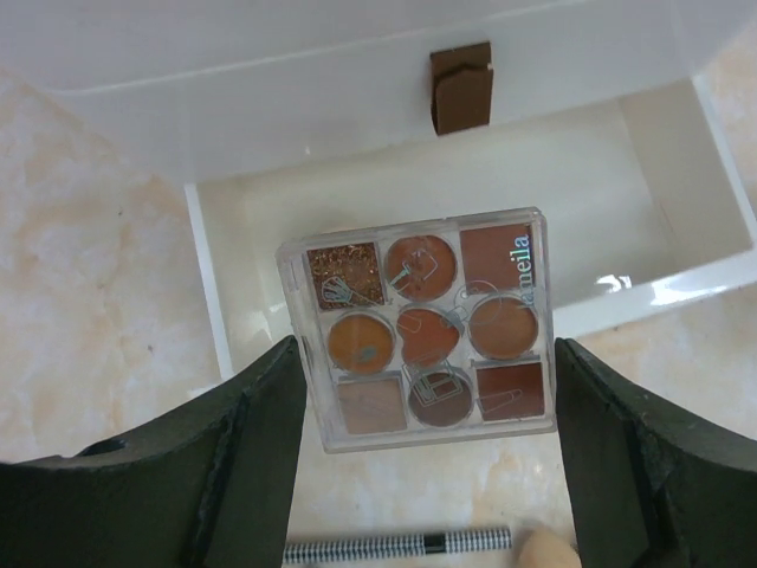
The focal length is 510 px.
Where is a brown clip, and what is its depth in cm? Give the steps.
Pixel: (463, 64)
Opposite edges: (432, 88), (491, 88)
Size in the image = 491 - 432 = 59 px
True size: about 2.1 cm
Distance = focal length * true size / size in the image = 510 * 2.1 / 59 = 18.2 cm
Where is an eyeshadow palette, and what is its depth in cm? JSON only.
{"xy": [418, 296], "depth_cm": 14.2}
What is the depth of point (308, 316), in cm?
14.3
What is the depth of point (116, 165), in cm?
30.1
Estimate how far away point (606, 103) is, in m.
0.307
